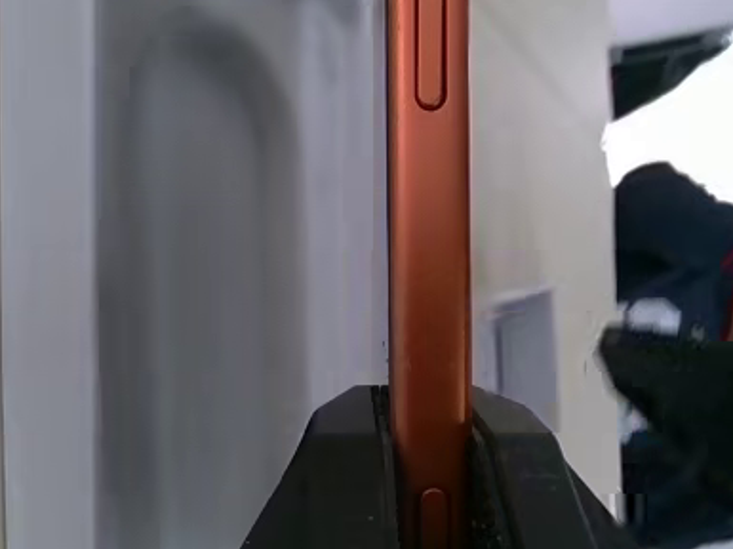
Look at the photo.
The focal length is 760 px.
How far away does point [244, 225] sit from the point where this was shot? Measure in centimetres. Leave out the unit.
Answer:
20.2
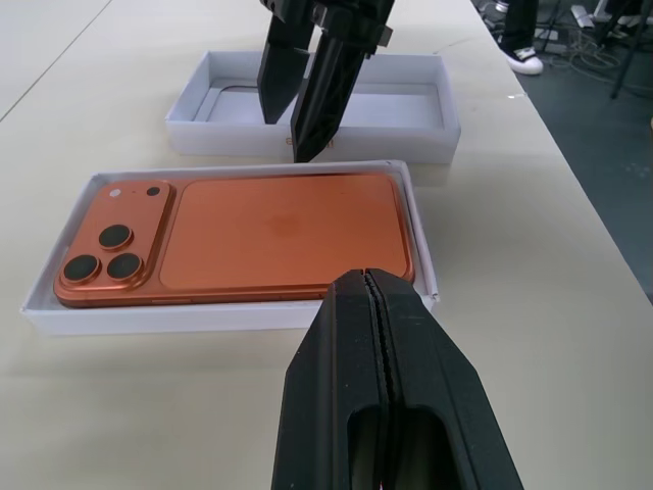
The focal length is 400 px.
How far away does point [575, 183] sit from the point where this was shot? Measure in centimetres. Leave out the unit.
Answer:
25.2
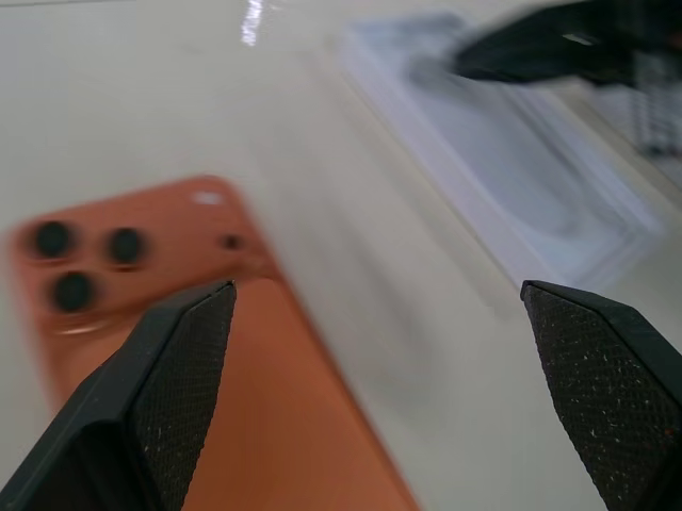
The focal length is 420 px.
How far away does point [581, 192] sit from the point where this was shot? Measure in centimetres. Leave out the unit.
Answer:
25.0
